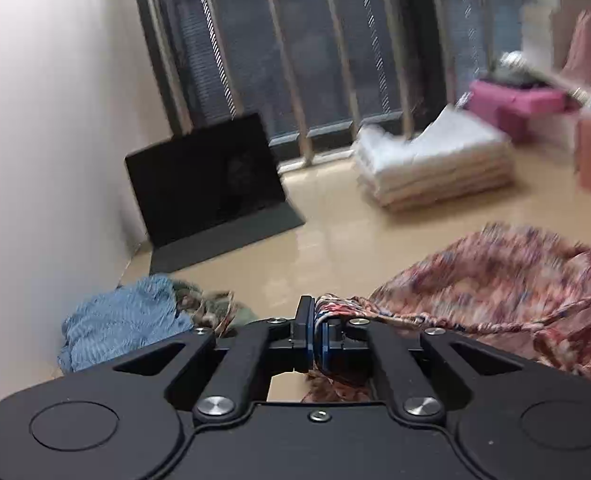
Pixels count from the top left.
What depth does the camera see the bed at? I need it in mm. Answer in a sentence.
This photo doesn't show any bed.
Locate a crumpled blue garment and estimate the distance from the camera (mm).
[122, 324], 362 millimetres
